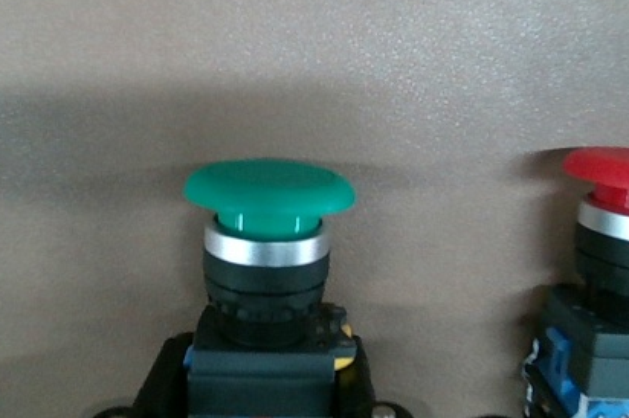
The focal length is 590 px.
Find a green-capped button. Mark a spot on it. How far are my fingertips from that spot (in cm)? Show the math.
Where the fingertips would meet: pixel (262, 368), depth ≈ 16.4 cm
Green-capped button: pixel (261, 197), depth ≈ 12.3 cm
Forward = object depth − fingertip depth = 12.3 − 16.4 = -4.1 cm
Right of the fingertips ≈ 0.3 cm
Down from the fingertips ≈ -5.1 cm
Total distance = √(forward² + right² + down²) = √((-4.1)² + 0.3² + (-5.1)²) = 6.6 cm
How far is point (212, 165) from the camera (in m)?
0.141
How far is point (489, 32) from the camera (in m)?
0.148
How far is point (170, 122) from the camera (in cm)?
14.9
